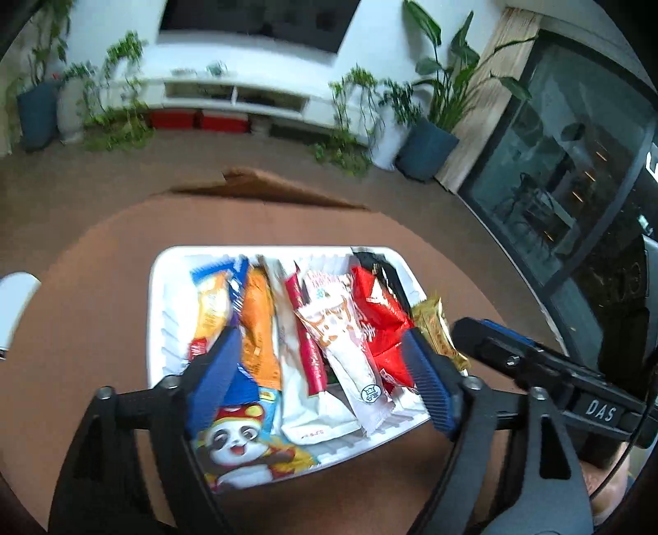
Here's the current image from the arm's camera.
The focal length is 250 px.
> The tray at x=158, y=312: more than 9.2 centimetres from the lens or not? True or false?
True.
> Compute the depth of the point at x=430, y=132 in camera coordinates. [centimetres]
That's 166.1 centimetres.
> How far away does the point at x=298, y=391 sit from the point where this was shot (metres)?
Maybe 0.158 metres.
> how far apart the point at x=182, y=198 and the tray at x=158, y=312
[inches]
Best guess: 7.7 inches.
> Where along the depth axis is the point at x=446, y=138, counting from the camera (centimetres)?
Roughly 169.2 centimetres.
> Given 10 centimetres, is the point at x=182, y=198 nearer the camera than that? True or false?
False.
